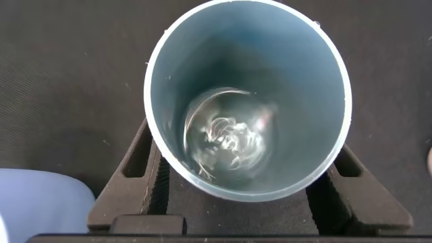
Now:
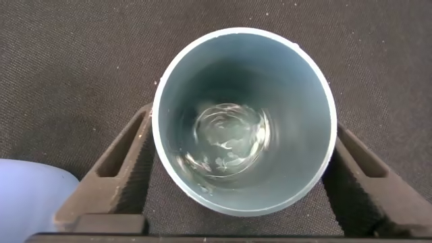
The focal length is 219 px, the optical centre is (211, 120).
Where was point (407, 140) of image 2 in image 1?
[395, 149]
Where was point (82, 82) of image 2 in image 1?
[92, 97]
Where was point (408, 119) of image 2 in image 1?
[395, 129]
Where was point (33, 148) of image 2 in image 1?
[47, 159]
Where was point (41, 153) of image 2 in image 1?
[55, 164]
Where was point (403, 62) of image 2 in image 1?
[390, 77]
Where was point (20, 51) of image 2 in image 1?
[36, 68]
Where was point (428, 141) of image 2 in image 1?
[415, 150]
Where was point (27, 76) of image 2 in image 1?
[42, 91]
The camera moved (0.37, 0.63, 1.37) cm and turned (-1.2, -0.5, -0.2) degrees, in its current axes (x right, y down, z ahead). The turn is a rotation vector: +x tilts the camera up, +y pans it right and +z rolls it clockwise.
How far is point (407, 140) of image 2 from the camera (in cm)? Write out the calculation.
Same point in image 1: (395, 149)
Lens distortion: small
Corrected for the turn = (395, 149) rotated by (1.2, 0.5, 0.2) degrees = (398, 145)
Disparity in x = 398 - 407 = -9 px, too small to triangulate
Depth by eye ≈ 18.9 cm
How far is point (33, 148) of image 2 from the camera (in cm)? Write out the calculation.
Same point in image 1: (47, 159)
Lens distortion: small
Corrected for the turn = (47, 159) rotated by (1.2, 0.5, 0.2) degrees = (50, 153)
Disparity in x = 50 - 33 = 17 px
Pixels from centre = 50 - 211 = -161 px
Depth = (focal length × move right - pixels from centre × move ahead) / disparity = (219 × 0.37 - (-161) × 1.37) / 17 = (81.03 - (-220.57)) / 17 = 301.6 / 17 = 17.7 cm
